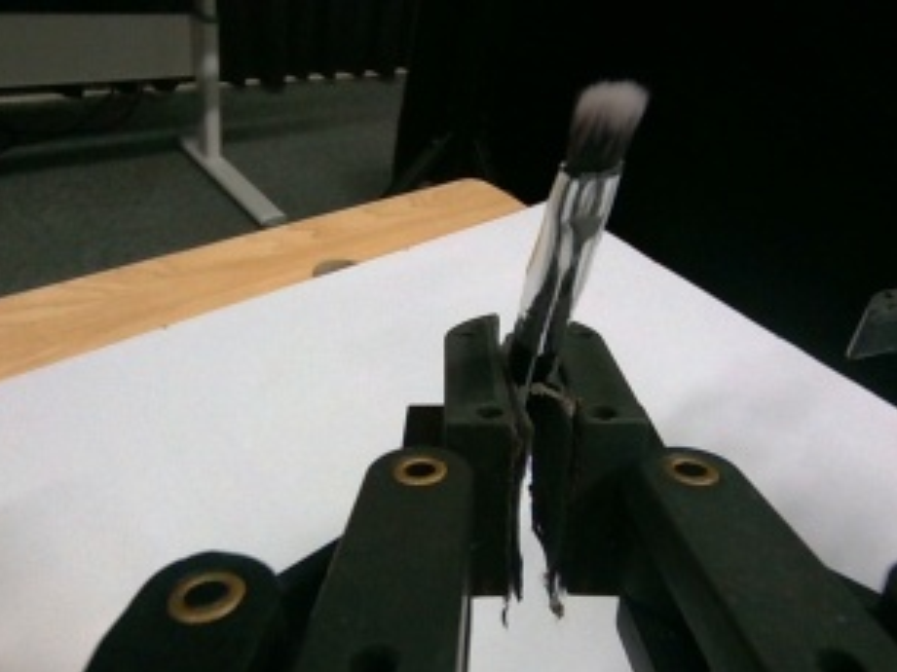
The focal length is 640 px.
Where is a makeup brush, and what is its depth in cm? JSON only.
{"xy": [612, 103], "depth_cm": 6.9}
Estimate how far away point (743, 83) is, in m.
1.025
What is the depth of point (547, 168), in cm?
144.1
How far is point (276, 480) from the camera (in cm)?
32.0
